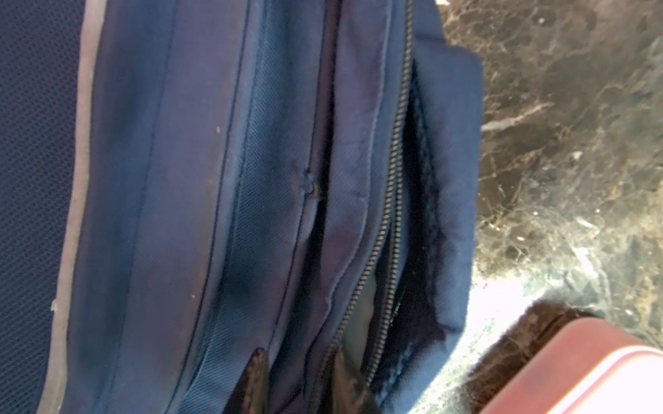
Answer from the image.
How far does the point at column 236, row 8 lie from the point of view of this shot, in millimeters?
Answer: Around 81 millimeters
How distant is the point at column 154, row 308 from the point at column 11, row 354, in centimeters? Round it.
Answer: Around 6 centimeters
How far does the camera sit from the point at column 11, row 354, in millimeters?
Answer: Around 93 millimeters
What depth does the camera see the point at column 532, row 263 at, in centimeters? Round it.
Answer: Around 16 centimeters
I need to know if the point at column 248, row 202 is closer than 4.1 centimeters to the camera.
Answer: No
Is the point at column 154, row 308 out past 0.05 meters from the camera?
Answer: Yes
